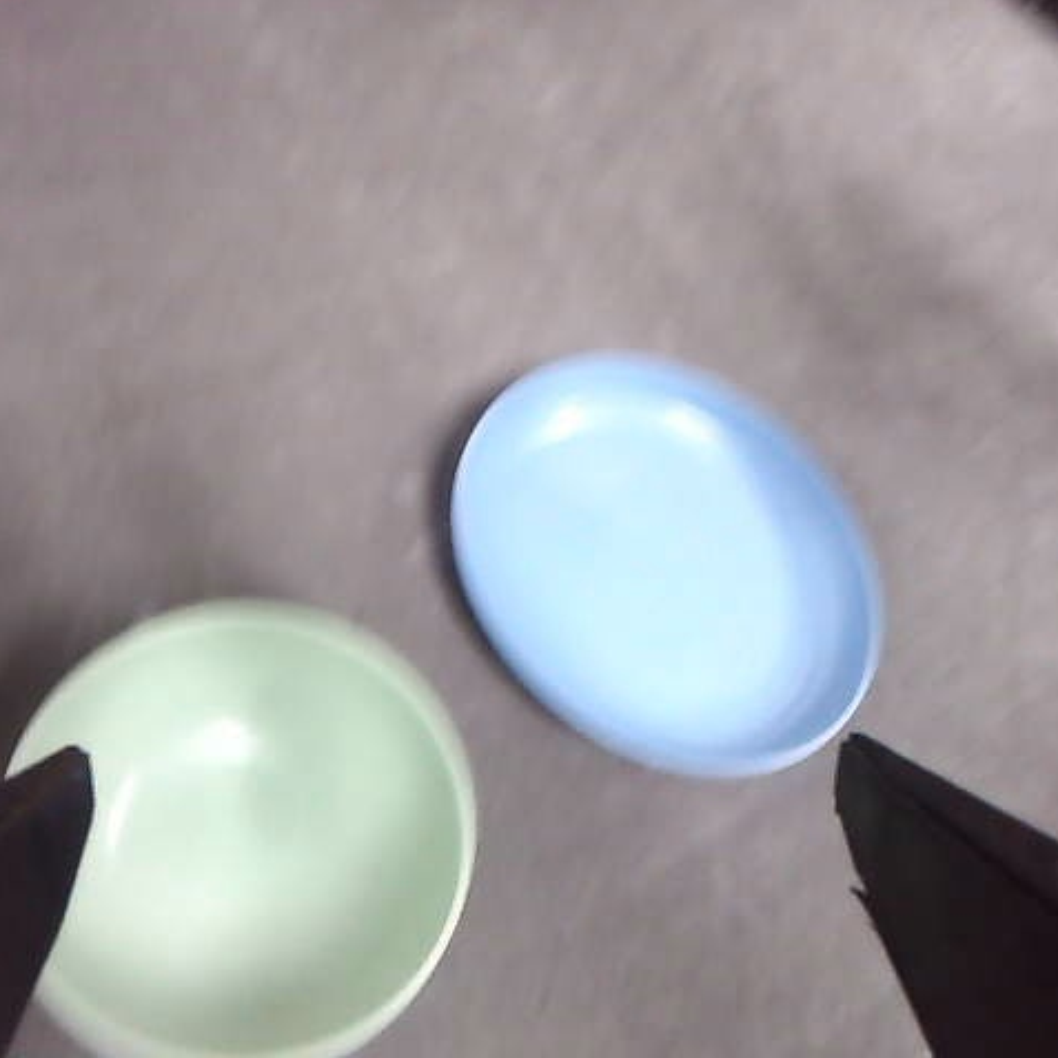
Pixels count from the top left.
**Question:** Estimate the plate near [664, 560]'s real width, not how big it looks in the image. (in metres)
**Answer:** 0.200

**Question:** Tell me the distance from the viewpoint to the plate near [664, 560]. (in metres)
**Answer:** 0.452

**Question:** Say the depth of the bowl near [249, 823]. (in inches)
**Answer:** 13.5

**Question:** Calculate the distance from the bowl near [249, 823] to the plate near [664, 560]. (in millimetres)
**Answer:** 213

